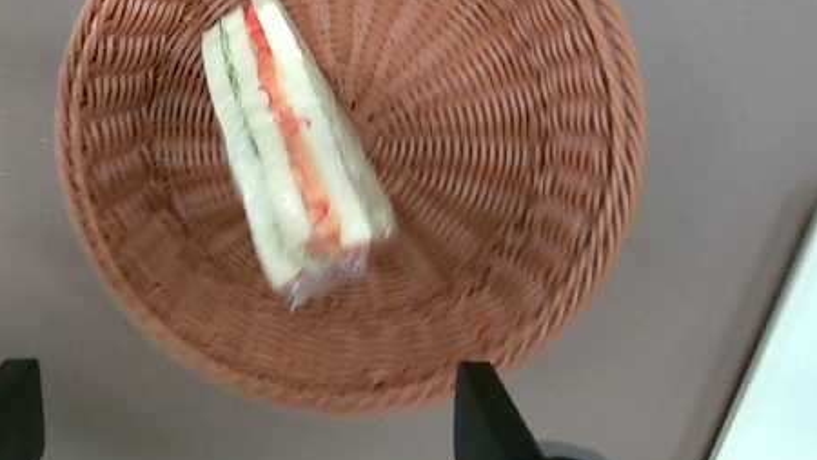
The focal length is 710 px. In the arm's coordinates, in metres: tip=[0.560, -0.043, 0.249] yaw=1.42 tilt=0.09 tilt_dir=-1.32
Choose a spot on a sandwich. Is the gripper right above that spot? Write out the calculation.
Sandwich: pixel (287, 153)
Going straight down, the gripper lands at: (301, 209)
Gap right in the image: about -0.008 m
Gap up in the image: about 0.019 m
Image right, in the arm's axes = (cos(yaw), sin(yaw)) = (cos(1.42), sin(1.42)) = (0.150, 0.989)
Image up, in the arm's axes = (-sin(yaw), cos(yaw)) = (-0.989, 0.150)
Move = gap right * image right + gap up * image up = -0.008 * (0.150, 0.989) + 0.019 * (-0.989, 0.150) = (-0.020, -0.005) m
Target = tip + move = (0.560, -0.043) + (-0.020, -0.005) = (0.540, -0.048) m
Distance to move = sqrt((-0.020)^2 + (-0.005)^2) = 0.021 m
Lined up (within 0.02 m)? 0.021 >= 0.02, so no
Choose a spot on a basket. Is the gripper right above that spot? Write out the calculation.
Basket: pixel (520, 46)
Going straight down, the gripper lands at: (301, 209)
Gap right in the image: about 0.108 m
Gap up in the image: about 0.059 m
Image right, in the arm's axes = (cos(yaw), sin(yaw)) = (cos(1.42), sin(1.42)) = (0.150, 0.989)
Image up, in the arm's axes = (-sin(yaw), cos(yaw)) = (-0.989, 0.150)
Move = gap right * image right + gap up * image up = 0.108 * (0.150, 0.989) + 0.059 * (-0.989, 0.150) = (-0.042, 0.116) m
Target = tip + move = (0.560, -0.043) + (-0.042, 0.116) = (0.518, 0.073) m
Distance to move = sqrt((-0.042)^2 + 0.116^2) = 0.123 m
Lined up (within 0.02 m)? 0.123 >= 0.02, so no
